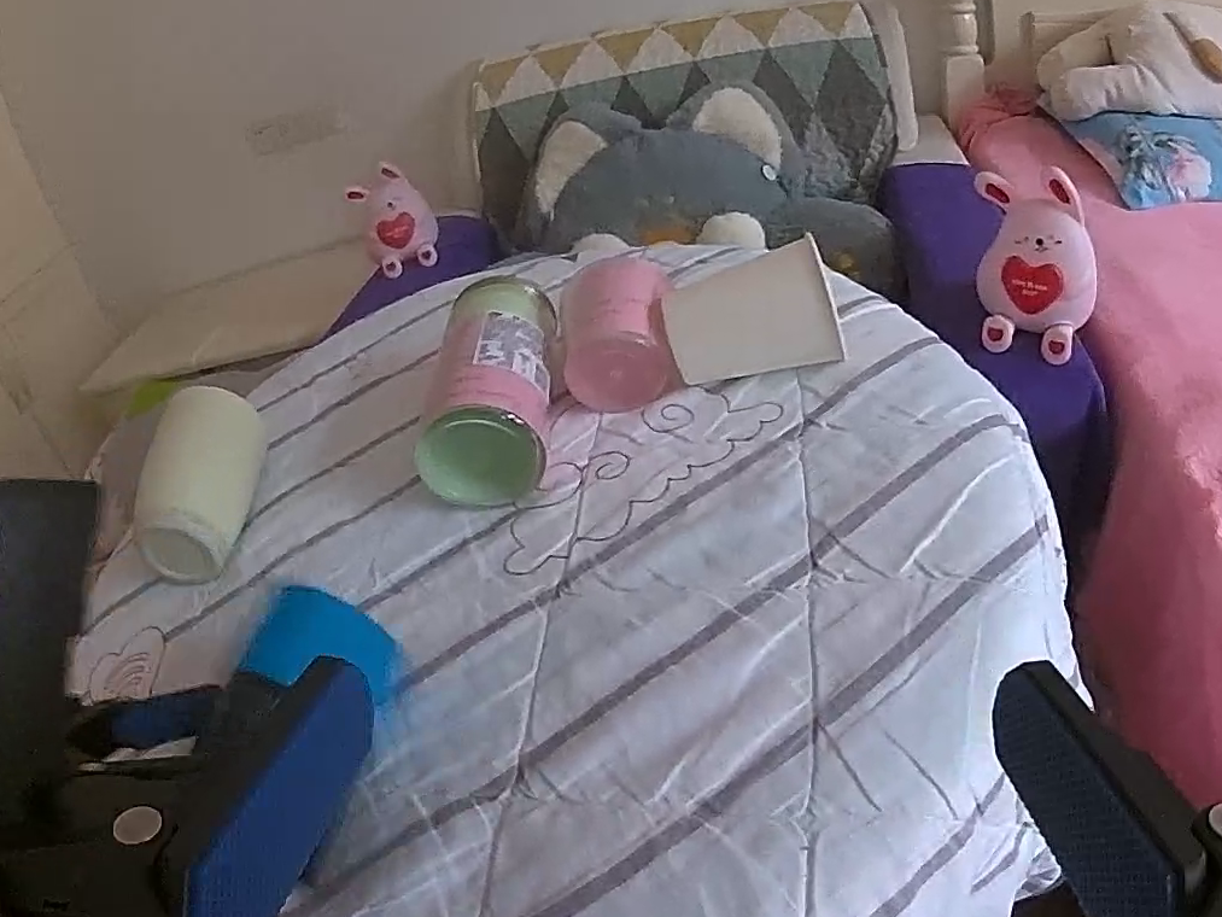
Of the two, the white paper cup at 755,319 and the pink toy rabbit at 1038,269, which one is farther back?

The pink toy rabbit.

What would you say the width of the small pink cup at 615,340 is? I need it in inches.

2.1 inches.

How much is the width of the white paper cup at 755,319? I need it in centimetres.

5.9 centimetres.

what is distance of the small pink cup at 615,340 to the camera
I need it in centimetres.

39.0 centimetres.

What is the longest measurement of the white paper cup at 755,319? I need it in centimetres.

8.8 centimetres.

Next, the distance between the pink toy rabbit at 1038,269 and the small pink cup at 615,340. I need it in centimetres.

41.2 centimetres.

